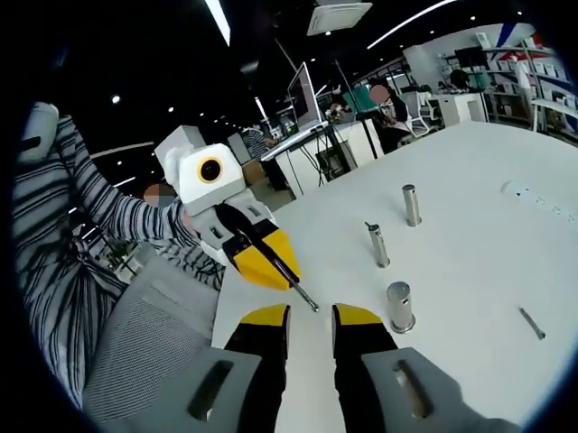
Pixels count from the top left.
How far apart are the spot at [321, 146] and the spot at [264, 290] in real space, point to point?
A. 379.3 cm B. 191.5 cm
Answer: B
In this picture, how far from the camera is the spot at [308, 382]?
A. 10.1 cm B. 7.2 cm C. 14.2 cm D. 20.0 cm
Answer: C
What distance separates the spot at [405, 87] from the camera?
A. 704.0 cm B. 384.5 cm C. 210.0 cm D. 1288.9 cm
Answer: B
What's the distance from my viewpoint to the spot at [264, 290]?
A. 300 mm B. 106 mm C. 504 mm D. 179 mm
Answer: A
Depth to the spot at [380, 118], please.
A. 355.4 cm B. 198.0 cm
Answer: B
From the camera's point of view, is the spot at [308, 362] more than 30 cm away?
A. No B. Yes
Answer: A
